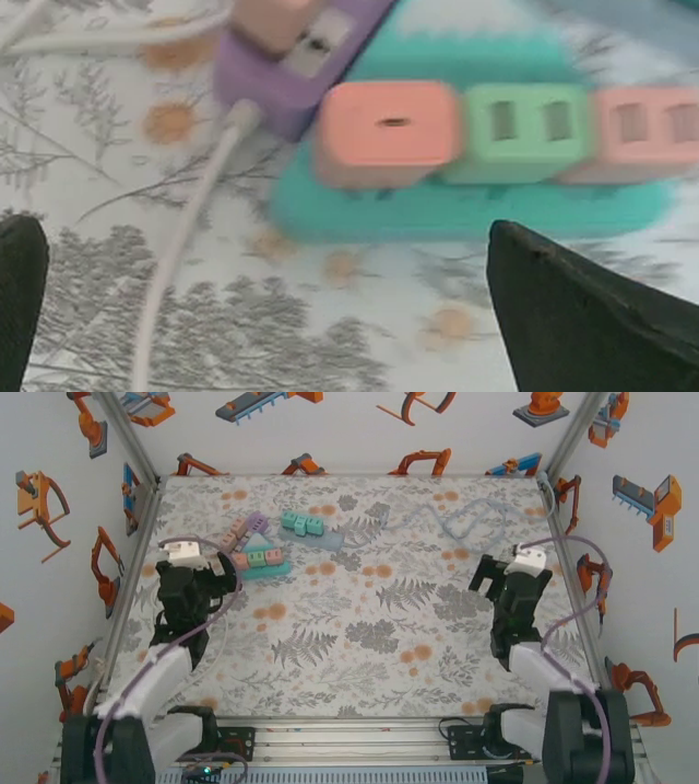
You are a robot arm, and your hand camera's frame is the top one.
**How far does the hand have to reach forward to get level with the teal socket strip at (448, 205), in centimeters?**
In the pointing direction, the distance still to close between the jaws and the teal socket strip at (448, 205) is 7.3 centimeters.

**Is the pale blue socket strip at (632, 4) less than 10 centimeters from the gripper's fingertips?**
no

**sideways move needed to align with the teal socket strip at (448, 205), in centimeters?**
The off-center distance of the teal socket strip at (448, 205) from the gripper centerline is 6.9 centimeters to the right.

